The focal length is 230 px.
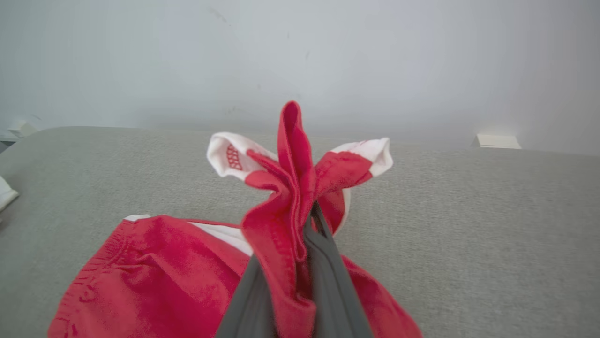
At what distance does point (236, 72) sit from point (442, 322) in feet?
1.770

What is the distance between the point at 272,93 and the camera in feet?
1.711

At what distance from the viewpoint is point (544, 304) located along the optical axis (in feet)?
0.531

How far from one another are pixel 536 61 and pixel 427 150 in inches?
11.93

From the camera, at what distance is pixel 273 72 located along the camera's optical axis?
0.481 meters

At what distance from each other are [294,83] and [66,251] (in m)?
0.450

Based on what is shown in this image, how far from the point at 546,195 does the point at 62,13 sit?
0.889 meters

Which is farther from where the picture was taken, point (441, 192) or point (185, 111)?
point (185, 111)

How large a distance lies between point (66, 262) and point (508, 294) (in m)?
0.405

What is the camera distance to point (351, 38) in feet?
1.295

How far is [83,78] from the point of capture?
0.582m

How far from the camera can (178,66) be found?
522 millimetres

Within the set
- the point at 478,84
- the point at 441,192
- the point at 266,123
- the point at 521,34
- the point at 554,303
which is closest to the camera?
the point at 554,303

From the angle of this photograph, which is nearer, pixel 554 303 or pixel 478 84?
pixel 554 303

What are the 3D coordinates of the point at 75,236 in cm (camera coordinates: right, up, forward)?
(-25.3, -5.6, 25.3)

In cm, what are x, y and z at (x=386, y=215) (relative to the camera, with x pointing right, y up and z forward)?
(8.2, -2.7, 21.9)

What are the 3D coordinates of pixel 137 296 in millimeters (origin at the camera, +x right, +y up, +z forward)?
(-125, -83, 174)

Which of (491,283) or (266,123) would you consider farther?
(266,123)

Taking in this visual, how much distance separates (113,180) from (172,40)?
0.341 meters

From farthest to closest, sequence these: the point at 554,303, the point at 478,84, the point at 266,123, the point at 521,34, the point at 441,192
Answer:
the point at 266,123 > the point at 478,84 > the point at 521,34 > the point at 441,192 > the point at 554,303

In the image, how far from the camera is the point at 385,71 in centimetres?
42.7

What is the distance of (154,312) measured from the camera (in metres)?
0.169

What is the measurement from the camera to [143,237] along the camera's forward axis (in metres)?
0.206
